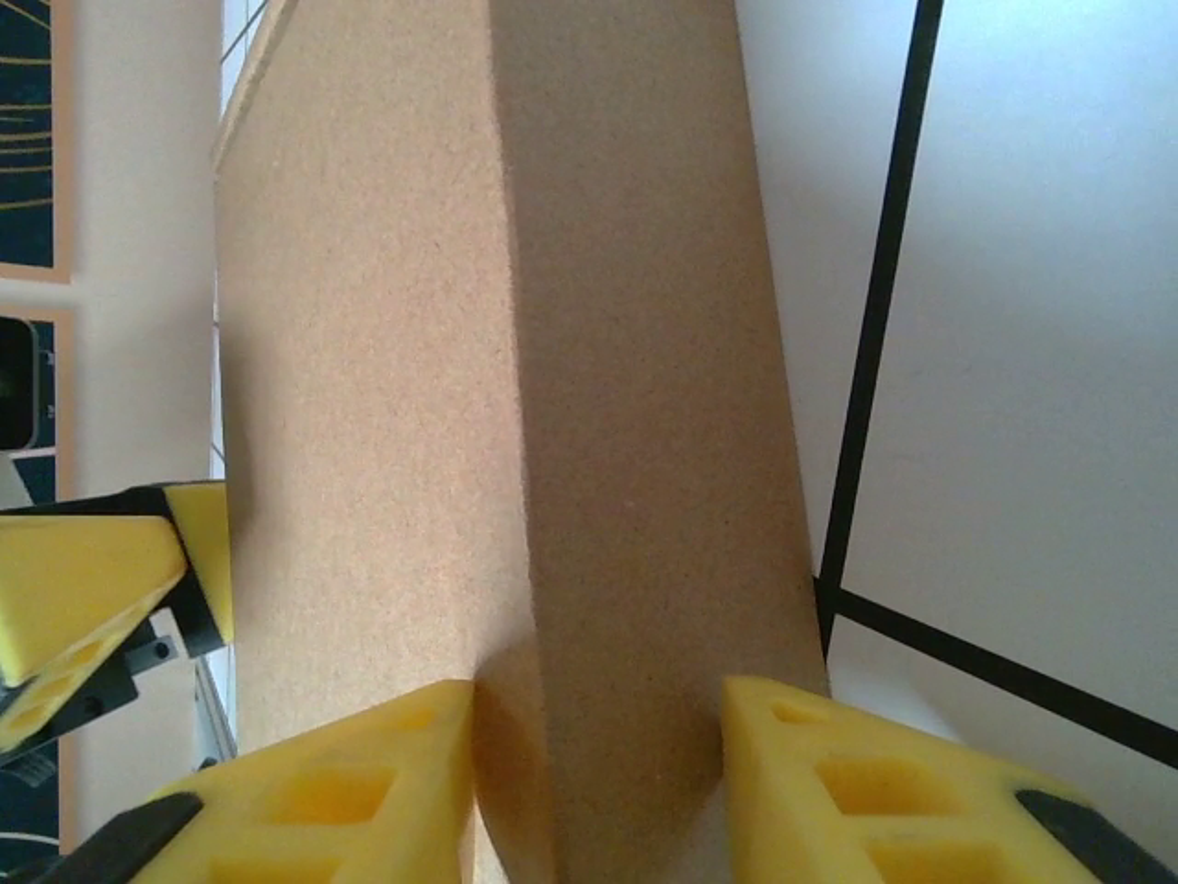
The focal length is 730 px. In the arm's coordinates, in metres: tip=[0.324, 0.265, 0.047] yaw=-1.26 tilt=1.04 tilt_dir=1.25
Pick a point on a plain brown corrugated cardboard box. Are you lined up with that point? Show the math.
Plain brown corrugated cardboard box: at (512, 470)
Spot straight below the gripper: (796, 673)
Error right in the image ≈ 0.005 m (as if seen from straight overhead; perspective puts the point's pixel left of the landing spot)
Error up in the image ≈ 0.031 m
Image right, in the arm's axes = (cos(yaw), sin(yaw)) = (cos(-1.26), sin(-1.26)) = (0.306, -0.952)
Image up, in the arm's axes = (-sin(yaw), cos(yaw)) = (0.952, 0.306)
Move = error right × image right + error up × image up = 0.005 × (0.306, -0.952) + 0.031 × (0.952, 0.306) = (0.031, 0.005) m
Goal = tip + move = (0.324, 0.265) + (0.031, 0.005) = (0.355, 0.270) m
Length of the move = √(0.031² + 0.005²) = 0.031 m
Lined up (within 0.02 m)? 0.031 ≥ 0.02, so no
